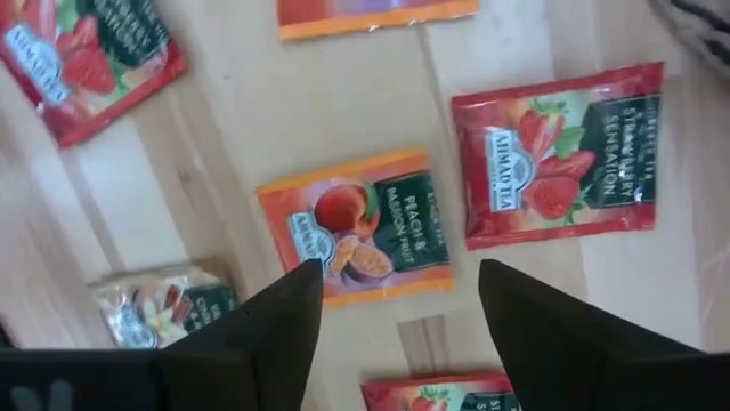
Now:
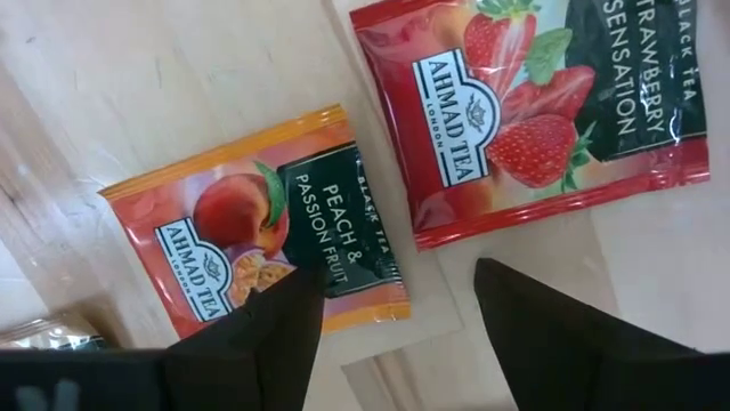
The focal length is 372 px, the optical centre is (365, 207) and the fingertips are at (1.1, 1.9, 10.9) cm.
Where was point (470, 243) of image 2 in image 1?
[502, 249]
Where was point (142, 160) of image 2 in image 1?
[283, 169]
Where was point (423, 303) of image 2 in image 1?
[465, 283]
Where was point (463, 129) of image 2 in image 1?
[510, 178]
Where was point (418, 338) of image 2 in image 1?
[456, 307]
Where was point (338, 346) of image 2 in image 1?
[397, 308]
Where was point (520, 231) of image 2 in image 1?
[535, 245]
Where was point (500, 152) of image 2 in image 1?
[530, 195]
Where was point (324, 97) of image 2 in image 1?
[414, 140]
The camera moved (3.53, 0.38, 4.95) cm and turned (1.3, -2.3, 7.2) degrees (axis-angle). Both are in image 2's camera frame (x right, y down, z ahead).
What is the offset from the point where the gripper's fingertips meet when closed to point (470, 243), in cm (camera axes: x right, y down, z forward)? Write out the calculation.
Same point in image 1: (502, 249)
Lens distortion: small
With the camera's turn undone = (502, 249) rotated by (-1.3, 2.3, -7.2) degrees = (524, 239)
Shift in x = 524 - 470 = 54 px
Pixels from centre = 524 - 365 = 159 px
Depth = (focal length * move right - pixels from centre * move ahead) / shift = (372 * 3.53 - 159 * 4.95) / 54 = (1313.16 - 787.05) / 54 = 526.11 / 54 = 9.7 cm
Right of the camera = (x - centre x) * depth / focal length = (470 - 365) * 9.7 / 372 = 2.7 cm
Down from the camera = (y - centre y) * depth / focal length = (243 - 207) * 9.7 / 372 = 0.9 cm
Offset = (right, down, depth) - fingertips = (2.7, 0.9, 9.7) - (1.1, 1.9, 10.9) = (1.6, -1.0, -1.2) cm
Between the fingers? maybe
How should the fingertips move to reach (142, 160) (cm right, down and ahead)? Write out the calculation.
Same point in image 1: (283, 169)
Lens distortion: small
With the camera's turn undone = (283, 169) rotated by (-1.3, 2.3, -7.2) degrees = (295, 187)
Shift in x = 295 - 142 = 153 px
Pixels from centre = 295 - 365 = -70 px
Depth = (focal length * move right - pixels from centre * move ahead) / shift = (372 * 3.53 - (-70) * 4.95) / 153 = (1313.16 - (-346.5)) / 153 = 1659.66 / 153 = 10.8 cm
Right of the camera = (x - centre x) * depth / focal length = (142 - 365) * 10.8 / 372 = -6.5 cm
Down from the camera = (y - centre y) * depth / focal length = (160 - 207) * 10.8 / 372 = -1.4 cm
Offset = (right, down, depth) - fingertips = (-6.5, -1.4, 10.8) - (1.1, 1.9, 10.9) = (-7.6, -3.3, -0.1) cm
Between the fingers? no
